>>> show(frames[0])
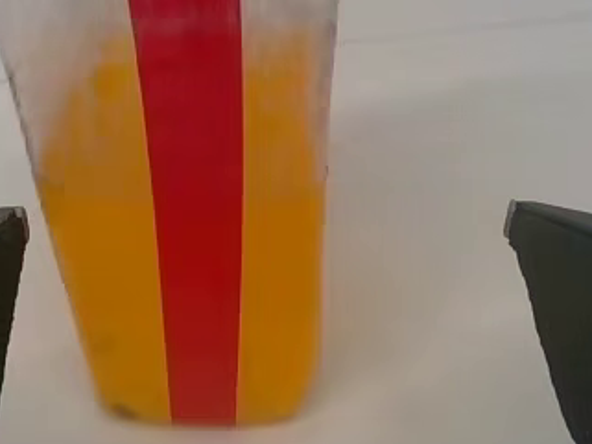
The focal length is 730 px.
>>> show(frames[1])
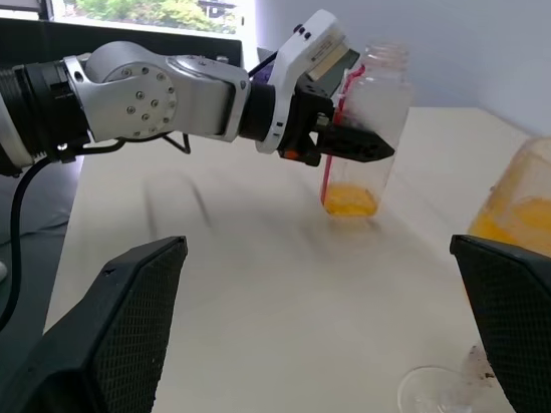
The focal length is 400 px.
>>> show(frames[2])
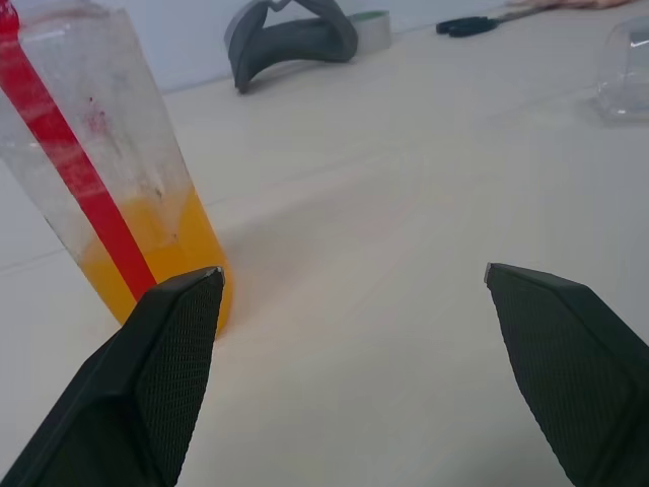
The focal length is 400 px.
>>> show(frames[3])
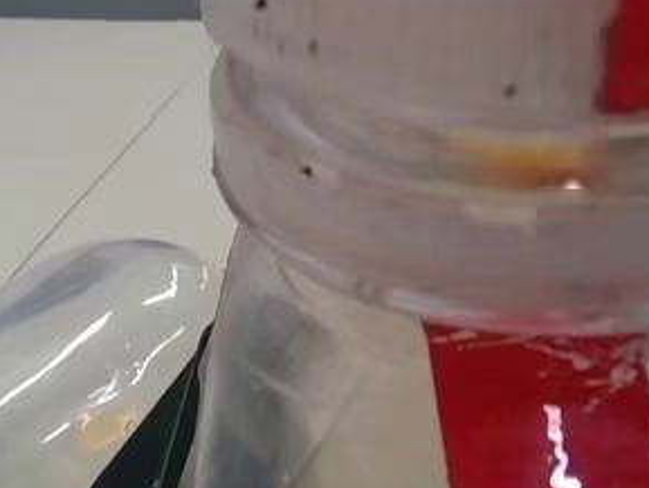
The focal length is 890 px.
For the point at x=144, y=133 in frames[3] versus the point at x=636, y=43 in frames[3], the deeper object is the point at x=144, y=133 in frames[3].
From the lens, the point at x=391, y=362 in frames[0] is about 14.3 cm away.
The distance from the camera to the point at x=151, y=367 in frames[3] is 24.4 cm.
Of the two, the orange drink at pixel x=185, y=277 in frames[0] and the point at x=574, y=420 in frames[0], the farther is the orange drink at pixel x=185, y=277 in frames[0].
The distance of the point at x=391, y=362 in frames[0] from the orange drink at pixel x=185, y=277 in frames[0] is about 5.1 cm.
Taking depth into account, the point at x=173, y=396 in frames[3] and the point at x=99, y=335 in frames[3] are 16.6 cm apart.
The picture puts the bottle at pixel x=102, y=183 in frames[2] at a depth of 14.1 cm.
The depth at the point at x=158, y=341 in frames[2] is 6.5 cm.
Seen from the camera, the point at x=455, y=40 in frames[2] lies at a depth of 53.0 cm.
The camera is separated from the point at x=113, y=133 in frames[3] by 45.8 cm.
